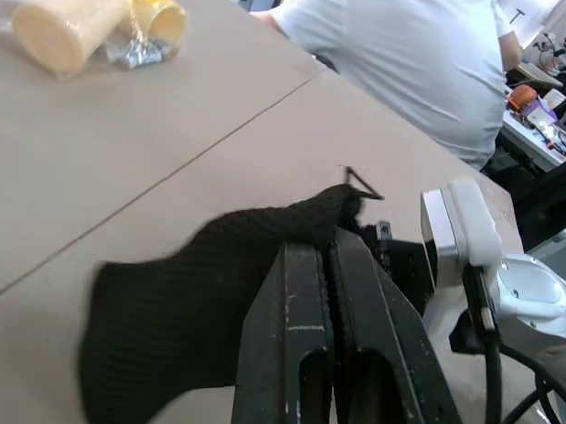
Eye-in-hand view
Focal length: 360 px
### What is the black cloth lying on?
A light-coloured tabletop

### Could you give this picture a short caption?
Robot gripper holding dark fabric over a table

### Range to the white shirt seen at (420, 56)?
Approx. 0.749 m.

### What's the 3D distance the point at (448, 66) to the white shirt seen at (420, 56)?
Approx. 0.066 m.

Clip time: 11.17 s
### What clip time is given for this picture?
11.17 s

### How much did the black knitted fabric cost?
Can't tell from the photo

